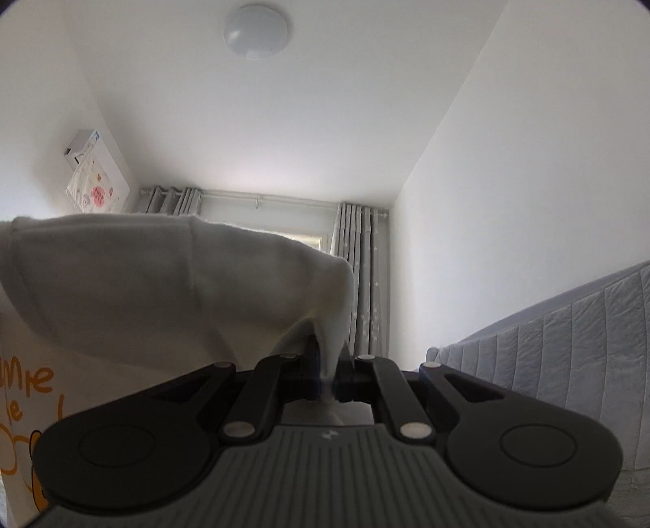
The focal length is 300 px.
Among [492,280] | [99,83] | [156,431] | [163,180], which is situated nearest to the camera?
[156,431]

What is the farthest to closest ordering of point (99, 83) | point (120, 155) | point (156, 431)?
point (120, 155) → point (99, 83) → point (156, 431)

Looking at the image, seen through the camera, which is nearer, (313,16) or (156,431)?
(156,431)

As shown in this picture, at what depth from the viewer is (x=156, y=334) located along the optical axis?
130mm

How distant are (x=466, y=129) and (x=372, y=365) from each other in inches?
75.21

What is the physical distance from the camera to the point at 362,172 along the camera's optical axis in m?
2.587

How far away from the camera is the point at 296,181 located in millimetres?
2770

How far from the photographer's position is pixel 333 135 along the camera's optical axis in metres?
2.187

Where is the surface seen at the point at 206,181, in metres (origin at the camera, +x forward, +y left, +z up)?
(2.797, 1.226, 0.892)

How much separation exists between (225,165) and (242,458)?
112.39 inches

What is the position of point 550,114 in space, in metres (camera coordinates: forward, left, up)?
(0.848, -0.897, 0.624)

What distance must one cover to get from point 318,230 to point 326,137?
3.395ft

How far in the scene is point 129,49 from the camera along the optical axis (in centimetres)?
130.9

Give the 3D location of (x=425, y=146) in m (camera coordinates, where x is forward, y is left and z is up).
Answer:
(2.206, -0.788, 0.988)

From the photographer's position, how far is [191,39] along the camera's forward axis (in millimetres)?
1357

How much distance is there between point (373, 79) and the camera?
1681mm

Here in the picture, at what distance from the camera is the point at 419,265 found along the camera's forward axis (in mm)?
2172

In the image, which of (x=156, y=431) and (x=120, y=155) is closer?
(x=156, y=431)

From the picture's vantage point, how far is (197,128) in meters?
2.112

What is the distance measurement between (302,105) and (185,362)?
7.130ft

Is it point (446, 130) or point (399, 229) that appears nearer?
point (446, 130)

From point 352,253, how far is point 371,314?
594mm

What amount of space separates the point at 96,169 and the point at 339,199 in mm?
2288
